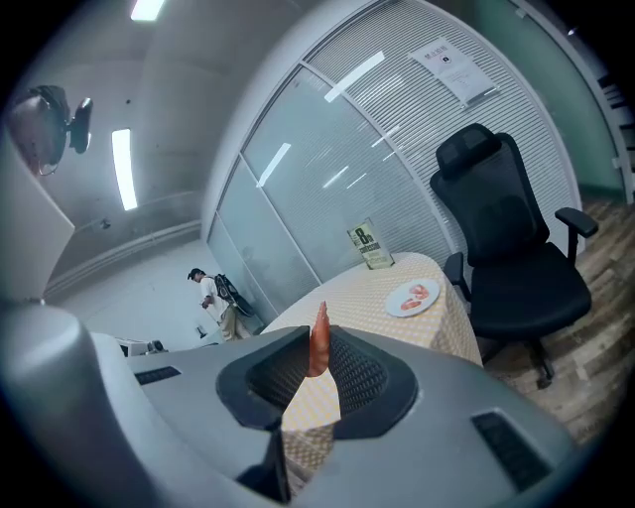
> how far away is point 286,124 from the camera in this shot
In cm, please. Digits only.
103.6
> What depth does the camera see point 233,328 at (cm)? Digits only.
203.7
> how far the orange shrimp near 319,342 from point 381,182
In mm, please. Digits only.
1013
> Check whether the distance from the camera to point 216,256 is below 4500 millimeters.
yep
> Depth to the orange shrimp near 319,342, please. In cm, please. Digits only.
10.1
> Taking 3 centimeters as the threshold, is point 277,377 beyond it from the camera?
yep
